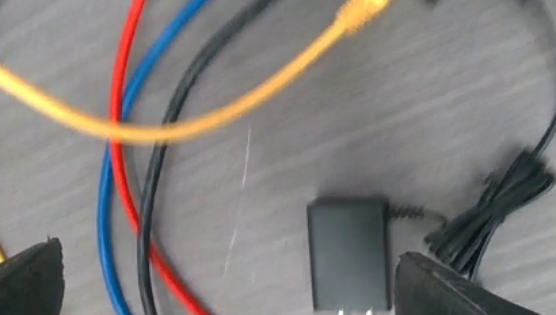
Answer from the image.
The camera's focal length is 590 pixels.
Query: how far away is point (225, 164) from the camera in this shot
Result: Roughly 296 mm.
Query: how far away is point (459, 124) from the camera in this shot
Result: Roughly 268 mm.
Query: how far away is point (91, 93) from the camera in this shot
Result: Roughly 312 mm.
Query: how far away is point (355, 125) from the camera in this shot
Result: Roughly 279 mm.
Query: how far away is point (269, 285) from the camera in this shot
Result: Roughly 293 mm.
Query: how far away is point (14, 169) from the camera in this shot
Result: Roughly 327 mm.
